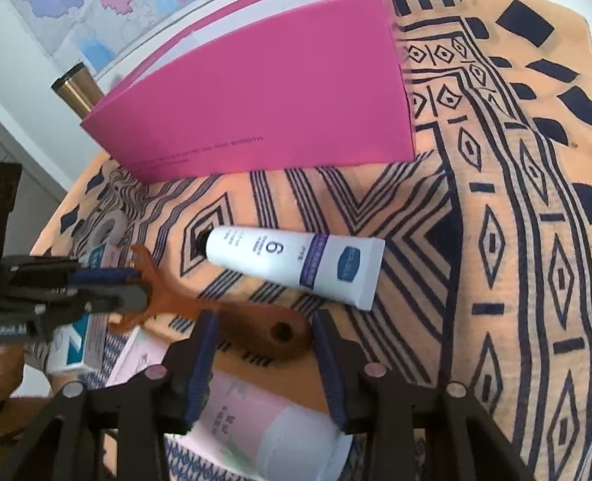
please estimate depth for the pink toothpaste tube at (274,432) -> 83 mm from the camera.
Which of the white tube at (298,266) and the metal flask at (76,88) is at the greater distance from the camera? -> I think the metal flask.
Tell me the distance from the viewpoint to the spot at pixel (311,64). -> 128 mm from the camera.
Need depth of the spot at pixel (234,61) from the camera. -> 136 mm from the camera.
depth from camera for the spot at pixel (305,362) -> It's about 122 mm away.
